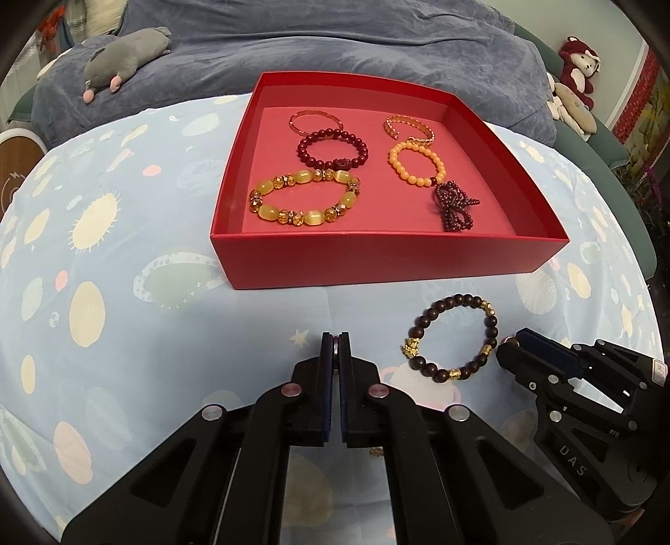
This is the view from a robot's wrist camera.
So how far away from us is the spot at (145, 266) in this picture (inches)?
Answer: About 5.4 in
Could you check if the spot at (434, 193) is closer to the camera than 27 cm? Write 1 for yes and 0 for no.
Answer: 1
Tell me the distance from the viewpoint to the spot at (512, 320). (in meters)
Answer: About 0.154 m
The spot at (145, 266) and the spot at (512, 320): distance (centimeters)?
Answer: About 26.0 cm
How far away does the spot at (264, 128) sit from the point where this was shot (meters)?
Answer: About 0.226 m
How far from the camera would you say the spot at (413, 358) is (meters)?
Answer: About 0.133 m
